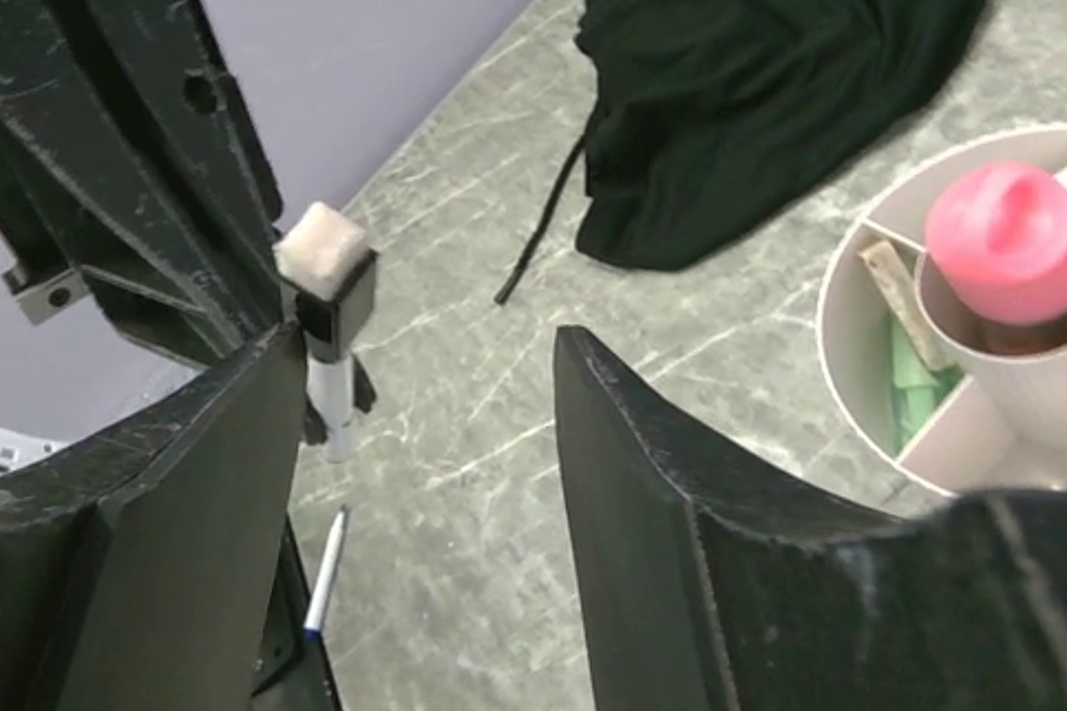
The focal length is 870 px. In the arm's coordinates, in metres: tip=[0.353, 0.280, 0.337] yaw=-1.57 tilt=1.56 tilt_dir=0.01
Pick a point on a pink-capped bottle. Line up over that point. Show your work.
Pink-capped bottle: at (1010, 241)
Spot straight below the gripper: (424, 343)
Offset right in the image ≈ 0.085 m
Offset up in the image ≈ 0.083 m
Image right, in the arm's axes = (cos(yaw), sin(yaw)) = (cos(-1.57), sin(-1.57)) = (0.001, -1.000)
Image up, in the arm's axes = (-sin(yaw), cos(yaw)) = (1.000, 0.001)
Move = offset right × image right + offset up × image up = 0.085 × (0.001, -1.000) + 0.083 × (1.000, 0.001) = (0.083, -0.085) m
Target = tip + move = (0.353, 0.280) + (0.083, -0.085) = (0.436, 0.195) m
Distance to move = √(0.083² + (-0.085)²) = 0.119 m
Lined up before the move (within 0.02 m)? 0.119 ≥ 0.02, so no
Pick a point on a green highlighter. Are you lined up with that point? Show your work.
Green highlighter: at (917, 389)
Spot straight below the gripper: (424, 343)
Offset right in the image ≈ 0.030 m
Offset up in the image ≈ 0.097 m, ignoring height (the point only appears below the landing spot because of the viewpoint)
Image right, in the arm's axes = (cos(yaw), sin(yaw)) = (cos(-1.57), sin(-1.57)) = (0.001, -1.000)
Image up, in the arm's axes = (-sin(yaw), cos(yaw)) = (1.000, 0.001)
Move = offset right × image right + offset up × image up = 0.030 × (0.001, -1.000) + 0.097 × (1.000, 0.001) = (0.097, -0.030) m
Target = tip + move = (0.353, 0.280) + (0.097, -0.030) = (0.450, 0.250) m
Distance to move = √(0.097² + (-0.030)²) = 0.102 m
Lined up (within 0.02 m)? 0.102 ≥ 0.02, so no
